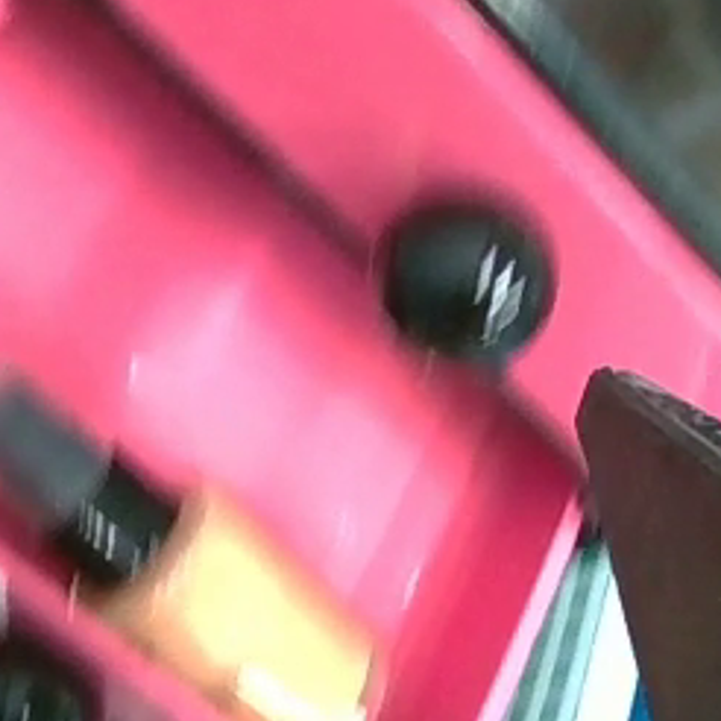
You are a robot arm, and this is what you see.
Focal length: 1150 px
If this photo were rotated 360 degrees, which side would the beige bottle at [189, 578] be on, left or right? left
Suppose someone mistakenly exchanged the positions of the beige bottle at [189, 578] and the small black knob at [470, 285]. Would the beige bottle at [189, 578] end up on the right or left of the small black knob at [470, 285] from this camera's view? right
If I poke the small black knob at [470, 285] on its left side, will it slide toward the centre of the photo? no
